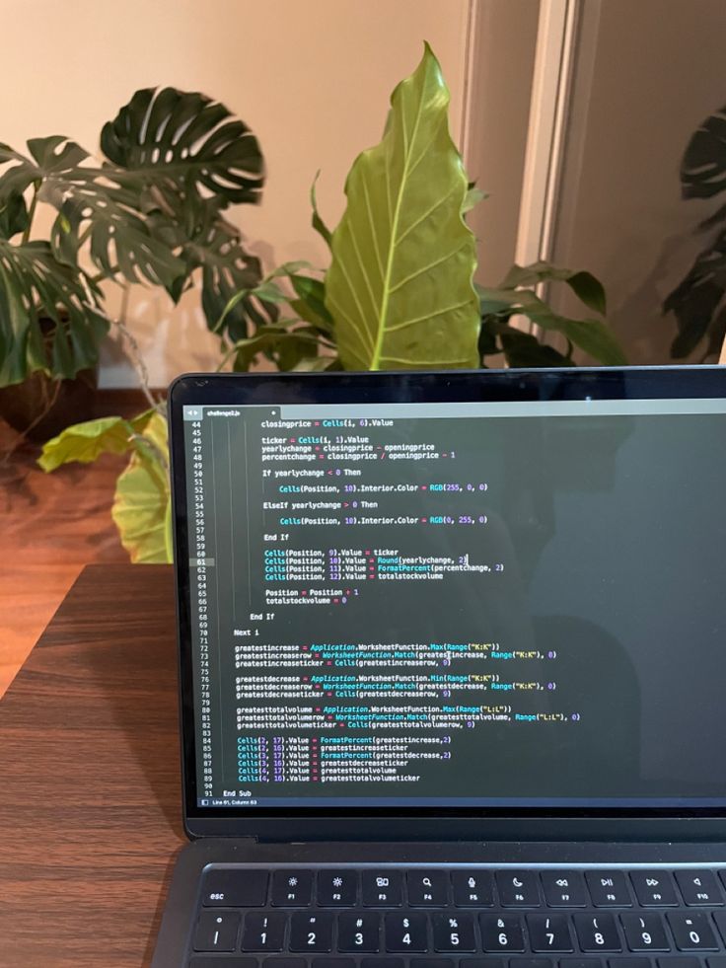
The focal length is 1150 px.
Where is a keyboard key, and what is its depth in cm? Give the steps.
Position in the image: (234, 888)
Opposite edges: (201, 889), (266, 887)
Apparent span = sqrt((266 - 201)**2 + (889 - 887)**2) = 65 px
Real span ~ 2.6 cm
Distance from the camera = focal length * real span / apparent span = 1150 * 2.6 / 65 = 46.0 cm
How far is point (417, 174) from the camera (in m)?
0.541
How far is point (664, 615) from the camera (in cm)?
46.9
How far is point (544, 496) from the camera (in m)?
0.463
